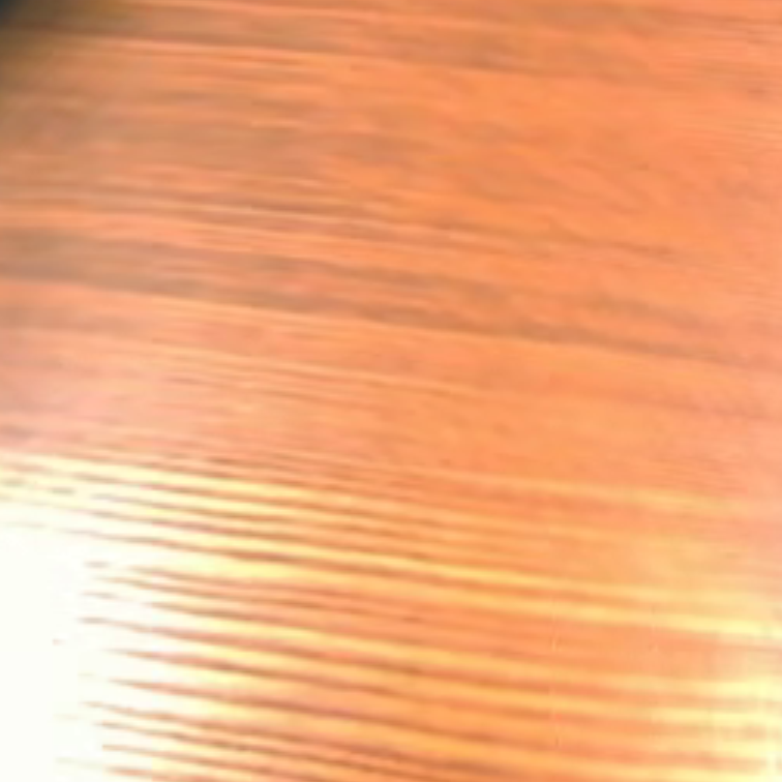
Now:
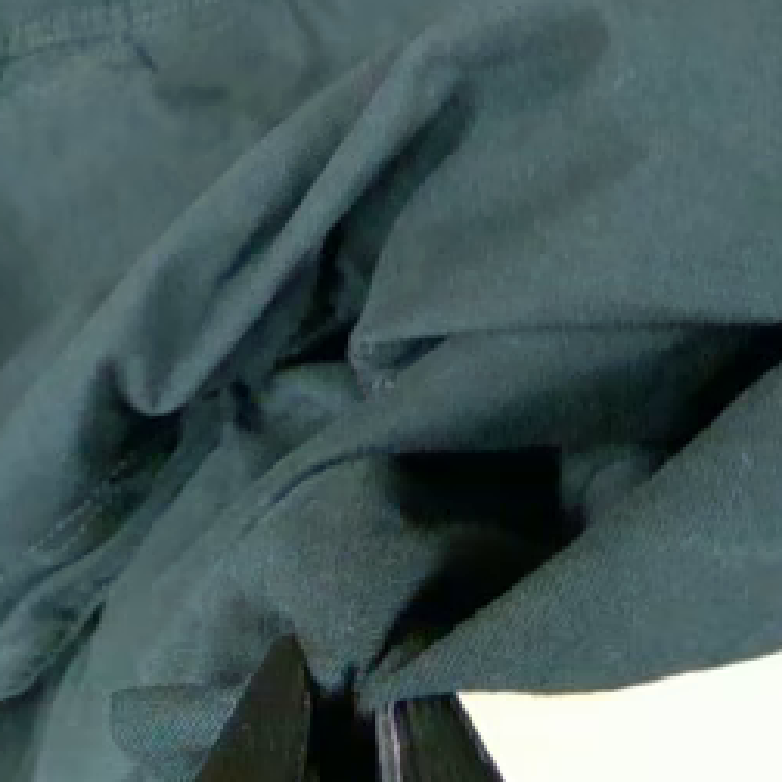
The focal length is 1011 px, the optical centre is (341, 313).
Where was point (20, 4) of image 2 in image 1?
out of view
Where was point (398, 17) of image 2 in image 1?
out of view
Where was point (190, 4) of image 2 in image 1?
out of view
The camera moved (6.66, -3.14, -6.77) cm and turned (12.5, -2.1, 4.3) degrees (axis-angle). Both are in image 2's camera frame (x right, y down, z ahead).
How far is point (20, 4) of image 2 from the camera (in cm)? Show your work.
Same point in image 1: out of view, so can't triangulate
Depth by eye ≈ 32.3 cm
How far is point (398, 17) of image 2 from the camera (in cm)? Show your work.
Same point in image 1: out of view, so can't triangulate
Depth by eye ≈ 29.9 cm
